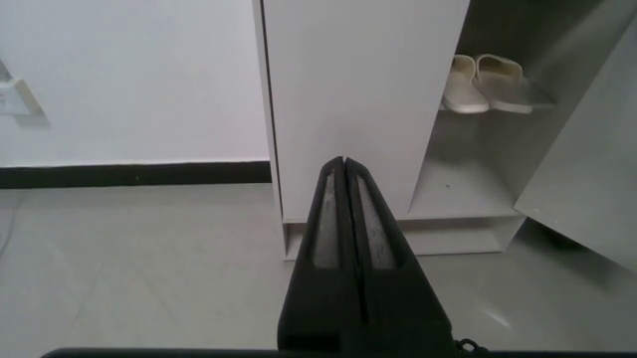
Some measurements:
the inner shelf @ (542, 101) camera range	561 mm
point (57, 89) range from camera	713 mm
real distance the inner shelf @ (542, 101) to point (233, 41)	588 mm
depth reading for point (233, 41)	660 mm
